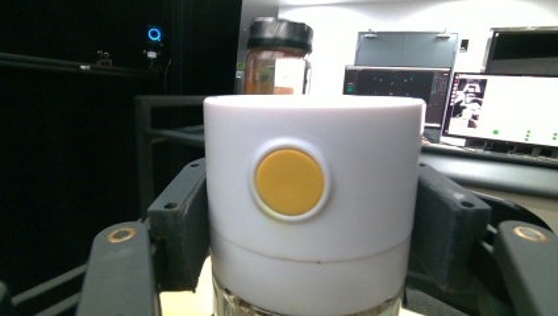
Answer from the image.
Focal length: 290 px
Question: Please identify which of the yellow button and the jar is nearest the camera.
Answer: I'd say the yellow button.

